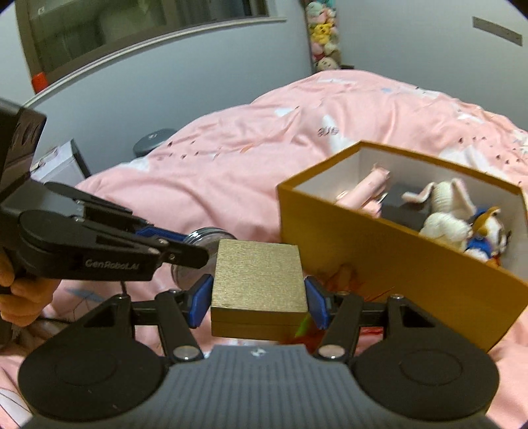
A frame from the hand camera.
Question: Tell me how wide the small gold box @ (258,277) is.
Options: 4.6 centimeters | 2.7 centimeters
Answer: 4.6 centimeters

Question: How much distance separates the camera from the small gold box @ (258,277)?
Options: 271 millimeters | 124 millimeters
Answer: 124 millimeters

